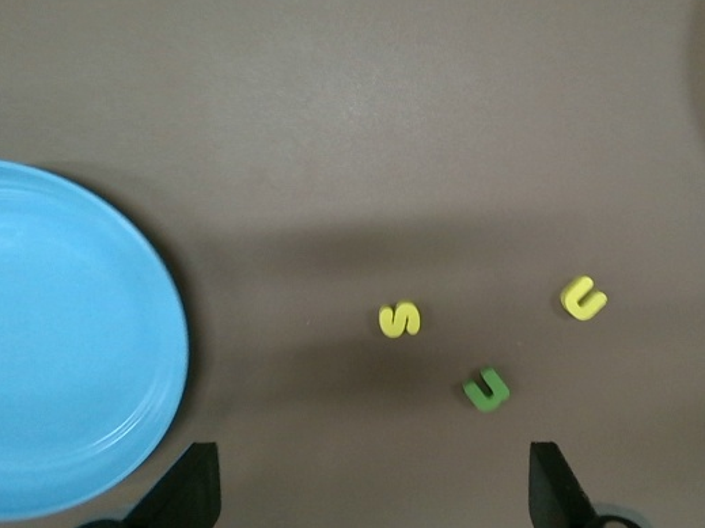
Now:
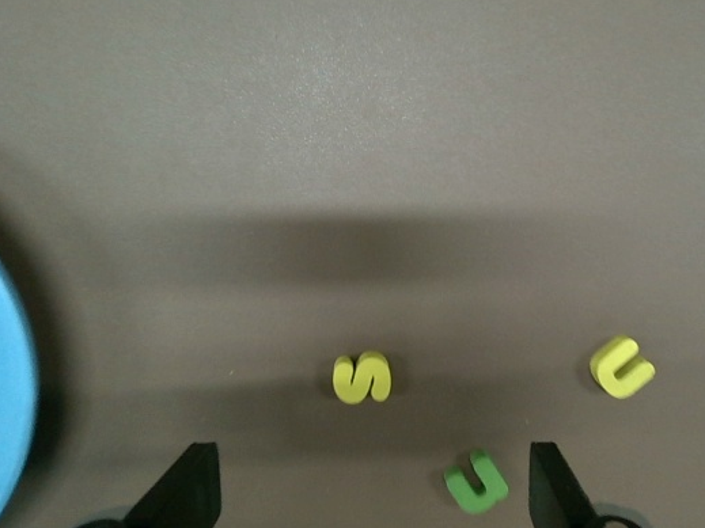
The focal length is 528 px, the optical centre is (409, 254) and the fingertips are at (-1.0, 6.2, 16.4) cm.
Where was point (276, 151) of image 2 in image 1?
[328, 165]
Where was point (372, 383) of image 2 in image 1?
[407, 322]
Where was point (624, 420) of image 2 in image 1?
[587, 335]
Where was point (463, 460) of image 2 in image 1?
[476, 374]
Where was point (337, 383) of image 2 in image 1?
[382, 323]
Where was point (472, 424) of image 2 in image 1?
[480, 347]
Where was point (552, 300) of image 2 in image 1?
[529, 254]
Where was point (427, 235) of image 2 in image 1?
[437, 216]
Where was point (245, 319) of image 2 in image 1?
[315, 284]
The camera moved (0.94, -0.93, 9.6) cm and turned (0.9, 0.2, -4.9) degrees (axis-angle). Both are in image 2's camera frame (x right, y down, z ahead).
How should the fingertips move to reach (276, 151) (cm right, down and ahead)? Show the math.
Same point in image 1: (328, 165)
Lens distortion: small
Without the rotation = (328, 165) rotated by (-0.9, -0.2, 4.9) degrees = (334, 167)
Disparity in x = 334 - 276 = 58 px
Pixels from centre = 334 - 409 = -75 px
Depth = (focal length · move right - pixels from centre · move ahead) / disparity = (528 · 0.94 - (-75) · 9.6) / 58 = (496.32 - (-720)) / 58 = 1216.32 / 58 = 21.0 cm
Right of the camera = (x - centre x) · depth / focal length = (276 - 409) · 21.0 / 528 = -5.3 cm
Down from the camera = (y - centre y) · depth / focal length = (151 - 254) · 21.0 / 528 = -4.1 cm
From the fingertips = (right, down, depth) - fingertips = (-5.3, -4.1, 21.0) - (-1.0, 6.2, 16.4) = (-4.3, -10.3, 4.6) cm
Between the fingers? no
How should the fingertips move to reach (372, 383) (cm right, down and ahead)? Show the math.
Same point in image 1: (407, 322)
Lens distortion: small
Without the rotation = (407, 322) rotated by (-0.9, -0.2, 4.9) degrees = (399, 330)
Disparity in y = 330 - 383 = -53 px
Pixels from centre = 330 - 254 = 76 px
Depth = (focal length · move down - pixels from centre · move ahead) / disparity = (528 · (-0.93) - 76 · 9.6) / (-53) = (-491.04 - 729.6) / (-53) = -1220.64 / (-53) = 23.0 cm
Right of the camera = (x - centre x) · depth / focal length = (372 - 409) · 23.0 / 528 = -1.6 cm
Down from the camera = (y - centre y) · depth / focal length = (383 - 254) · 23.0 / 528 = 5.6 cm
From the fingertips = (right, down, depth) - fingertips = (-1.6, 5.6, 23.0) - (-1.0, 6.2, 16.4) = (-0.6, -0.6, 6.6) cm
Between the fingers? no
